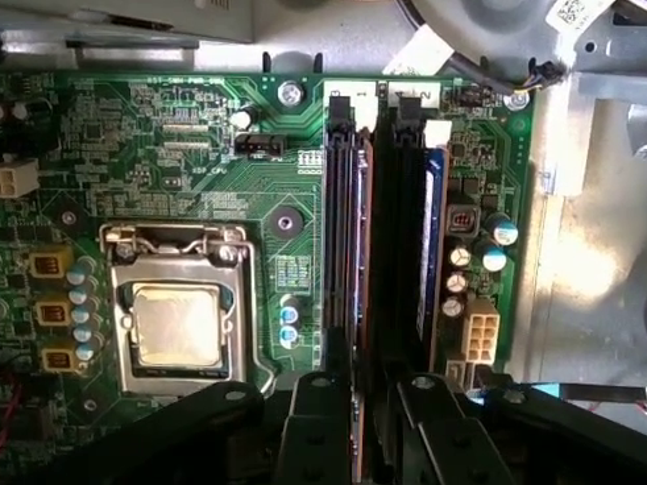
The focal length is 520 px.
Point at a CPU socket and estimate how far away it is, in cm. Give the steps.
Location: (183, 280)
Endpoints: (114, 315), (254, 297)
Size in pixels = √((254 - 114)² + (315 - 297)²) = 141 px
Actual size ≈ 4.9 cm
Depth = focal length × actual size / size in pixels = 520 × 4.9 / 141 = 18.1 cm
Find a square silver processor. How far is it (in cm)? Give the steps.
Location: (175, 314)
Endpoints: (135, 326), (220, 326)
Size in pixels = 220 - 135 = 85 px
Actual size ≈ 3.0 cm
Depth = focal length × actual size / size in pixels = 520 × 3.0 / 85 = 18.4 cm
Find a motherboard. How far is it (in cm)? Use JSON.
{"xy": [125, 241], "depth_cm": 17.7}
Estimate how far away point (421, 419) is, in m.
0.098
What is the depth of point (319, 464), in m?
0.079
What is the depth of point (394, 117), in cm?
16.5
